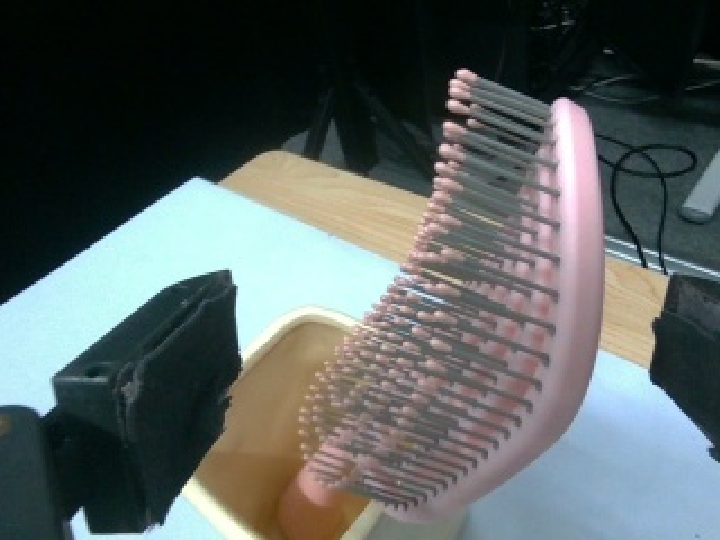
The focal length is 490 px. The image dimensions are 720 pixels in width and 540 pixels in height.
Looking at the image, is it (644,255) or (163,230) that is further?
(644,255)

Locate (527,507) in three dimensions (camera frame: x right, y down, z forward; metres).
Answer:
(0.080, 0.113, 0.228)

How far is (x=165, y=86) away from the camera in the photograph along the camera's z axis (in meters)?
1.193

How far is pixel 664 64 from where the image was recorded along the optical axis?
52.75 inches

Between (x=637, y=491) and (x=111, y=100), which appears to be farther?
(x=111, y=100)

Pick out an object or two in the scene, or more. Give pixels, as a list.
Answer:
- pink hairbrush (487,304)

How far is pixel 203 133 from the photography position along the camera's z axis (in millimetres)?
1315

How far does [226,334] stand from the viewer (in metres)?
0.085

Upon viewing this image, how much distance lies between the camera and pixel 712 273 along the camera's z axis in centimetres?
104.4

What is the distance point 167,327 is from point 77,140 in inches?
48.38

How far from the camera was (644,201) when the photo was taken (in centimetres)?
124.0

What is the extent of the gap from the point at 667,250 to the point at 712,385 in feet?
4.081

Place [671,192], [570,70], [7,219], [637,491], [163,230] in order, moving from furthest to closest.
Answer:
[570,70]
[671,192]
[7,219]
[163,230]
[637,491]

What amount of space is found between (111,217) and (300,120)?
604mm

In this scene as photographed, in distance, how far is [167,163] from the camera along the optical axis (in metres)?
1.281

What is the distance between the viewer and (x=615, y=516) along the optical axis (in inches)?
8.49

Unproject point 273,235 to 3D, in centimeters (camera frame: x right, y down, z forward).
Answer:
(-7.2, -3.0, 42.0)

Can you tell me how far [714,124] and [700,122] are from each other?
0.121 feet
